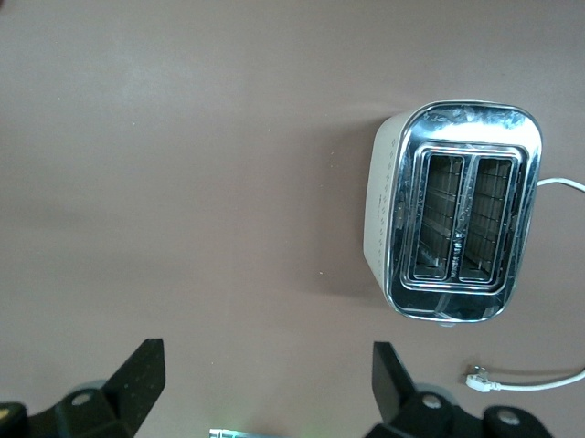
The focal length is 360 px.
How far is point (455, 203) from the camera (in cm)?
39.0
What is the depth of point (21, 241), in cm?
59.3
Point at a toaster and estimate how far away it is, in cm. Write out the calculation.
Position in the image: (453, 166)
Opposite edges: (432, 319), (464, 100)
Size in pixels = sqrt((464 - 432)^2 + (319 - 100)^2) = 221 px
Real size: about 24.4 cm
Distance = focal length * real size / size in pixels = 360 * 24.4 / 221 = 39.7 cm
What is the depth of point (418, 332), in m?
0.608
